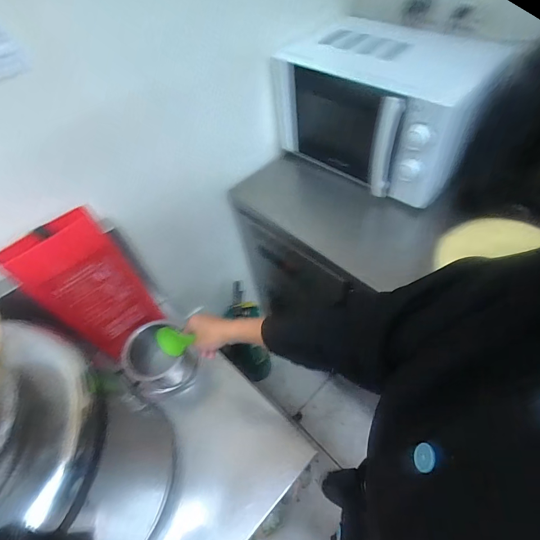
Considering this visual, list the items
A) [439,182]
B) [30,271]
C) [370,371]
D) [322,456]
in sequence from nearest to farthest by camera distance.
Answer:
[370,371] → [30,271] → [439,182] → [322,456]

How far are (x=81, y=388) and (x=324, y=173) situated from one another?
724mm

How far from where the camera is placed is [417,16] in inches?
30.35

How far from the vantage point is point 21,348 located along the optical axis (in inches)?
19.20

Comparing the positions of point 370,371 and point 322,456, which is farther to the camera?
point 322,456

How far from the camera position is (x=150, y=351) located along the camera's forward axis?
745 millimetres

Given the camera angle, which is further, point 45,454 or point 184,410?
point 184,410

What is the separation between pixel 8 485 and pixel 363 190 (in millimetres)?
840

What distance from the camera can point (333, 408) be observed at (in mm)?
1233

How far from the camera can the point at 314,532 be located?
1.059 m

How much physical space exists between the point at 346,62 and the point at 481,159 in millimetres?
357

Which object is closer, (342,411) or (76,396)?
(76,396)

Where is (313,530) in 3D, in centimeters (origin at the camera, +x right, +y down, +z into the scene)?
(14.4, 85.4, 106.1)

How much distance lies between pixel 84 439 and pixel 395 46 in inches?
38.47

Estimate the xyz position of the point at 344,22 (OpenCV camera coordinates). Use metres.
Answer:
(0.182, -0.602, 0.826)

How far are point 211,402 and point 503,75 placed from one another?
3.175 feet

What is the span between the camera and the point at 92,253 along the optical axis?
62.4cm

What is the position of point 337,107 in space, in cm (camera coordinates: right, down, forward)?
(15.4, -36.6, 75.9)

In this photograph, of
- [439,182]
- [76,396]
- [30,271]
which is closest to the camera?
[76,396]

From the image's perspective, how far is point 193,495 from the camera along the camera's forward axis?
928 millimetres

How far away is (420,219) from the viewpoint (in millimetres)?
757

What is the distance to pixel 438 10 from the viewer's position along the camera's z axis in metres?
0.753

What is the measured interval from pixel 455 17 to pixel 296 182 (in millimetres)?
517
